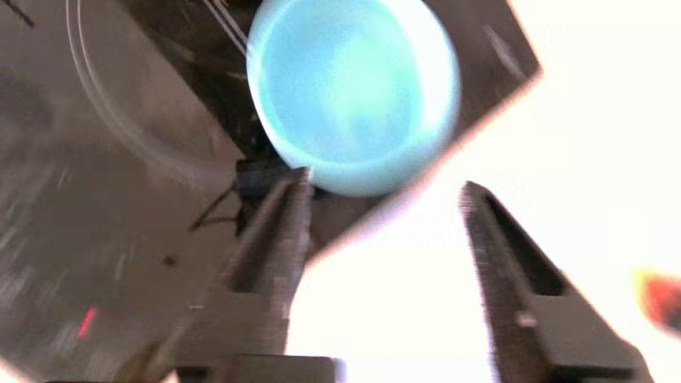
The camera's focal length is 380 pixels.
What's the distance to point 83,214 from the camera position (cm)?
26.0 cm
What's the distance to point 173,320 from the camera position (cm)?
27.6 cm
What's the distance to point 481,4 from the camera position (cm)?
28.4 cm
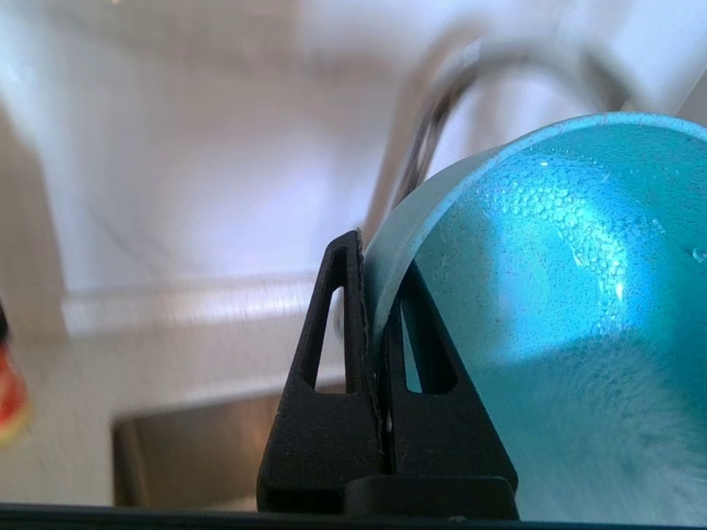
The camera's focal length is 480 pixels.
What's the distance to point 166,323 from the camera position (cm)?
48.2 cm
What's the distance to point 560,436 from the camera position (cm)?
17.3 cm
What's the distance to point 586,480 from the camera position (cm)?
16.4 cm
